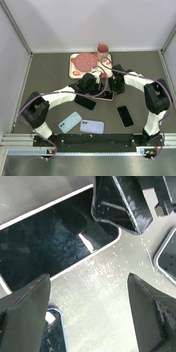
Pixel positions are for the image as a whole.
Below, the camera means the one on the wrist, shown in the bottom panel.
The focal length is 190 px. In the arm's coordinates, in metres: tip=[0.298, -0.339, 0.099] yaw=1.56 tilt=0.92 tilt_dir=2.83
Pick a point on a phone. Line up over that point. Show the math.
Phone: at (41, 247)
Where the gripper would land: (66, 271)
Gap right in the image ≈ -0.027 m
Gap up in the image ≈ 0.027 m
Image right, in the arm's axes = (cos(yaw), sin(yaw)) = (cos(1.56), sin(1.56)) = (0.011, 1.000)
Image up, in the arm's axes = (-sin(yaw), cos(yaw)) = (-1.000, 0.011)
Move = gap right · image right + gap up · image up = -0.027 · (0.011, 1.000) + 0.027 · (-1.000, 0.011) = (-0.027, -0.027) m
New position = tip + move = (0.298, -0.339) + (-0.027, -0.027) = (0.271, -0.366) m
Distance to move = √((-0.027)² + (-0.027)²) = 0.038 m
Lined up to begin with (within 0.02 m)? 0.038 ≥ 0.02, so no
